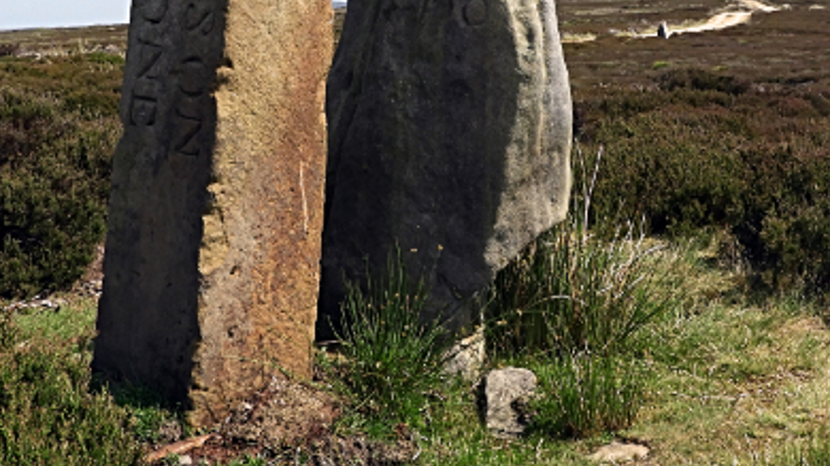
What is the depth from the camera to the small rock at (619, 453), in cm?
487.5
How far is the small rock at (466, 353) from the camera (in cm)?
569.5
